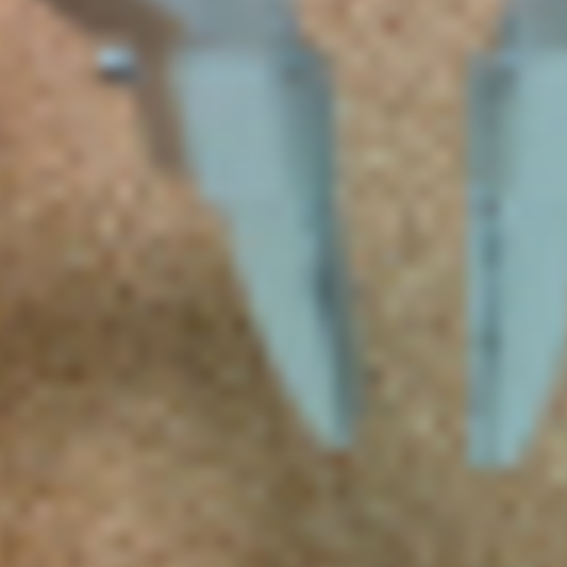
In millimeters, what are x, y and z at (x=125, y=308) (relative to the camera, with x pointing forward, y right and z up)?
(371, -33, -5)

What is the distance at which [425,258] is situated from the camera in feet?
1.206

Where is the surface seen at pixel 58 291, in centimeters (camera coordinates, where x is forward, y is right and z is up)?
(37.6, -4.7, -0.2)

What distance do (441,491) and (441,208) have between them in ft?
0.230

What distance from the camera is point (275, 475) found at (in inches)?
13.48

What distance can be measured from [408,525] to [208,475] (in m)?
0.041

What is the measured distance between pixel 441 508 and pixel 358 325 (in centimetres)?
4.7

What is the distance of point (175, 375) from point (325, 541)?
51 mm

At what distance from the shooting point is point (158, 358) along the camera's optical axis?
0.362m

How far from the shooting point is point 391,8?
411 mm

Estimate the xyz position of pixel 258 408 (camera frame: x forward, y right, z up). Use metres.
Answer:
(0.352, -0.005, -0.025)

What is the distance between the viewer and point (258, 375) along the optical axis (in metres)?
0.357

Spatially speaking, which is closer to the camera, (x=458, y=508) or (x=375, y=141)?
(x=458, y=508)

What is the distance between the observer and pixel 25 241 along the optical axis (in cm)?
38.5

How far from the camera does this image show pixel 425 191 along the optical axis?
0.378 metres

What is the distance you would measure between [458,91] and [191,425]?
10.0cm

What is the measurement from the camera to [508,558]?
323mm

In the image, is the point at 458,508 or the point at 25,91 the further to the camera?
the point at 25,91

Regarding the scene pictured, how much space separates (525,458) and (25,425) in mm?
100

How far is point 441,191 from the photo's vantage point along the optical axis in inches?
14.88

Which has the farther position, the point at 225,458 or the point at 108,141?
the point at 108,141
